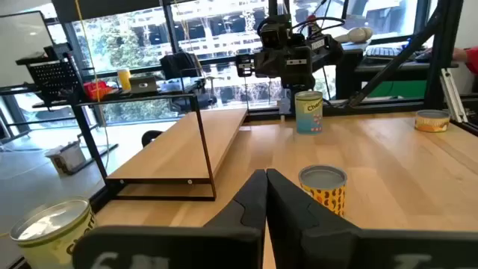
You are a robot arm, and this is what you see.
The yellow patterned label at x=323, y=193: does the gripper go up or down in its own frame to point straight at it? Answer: Down.
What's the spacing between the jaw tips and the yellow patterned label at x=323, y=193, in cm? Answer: 22.3 centimeters.
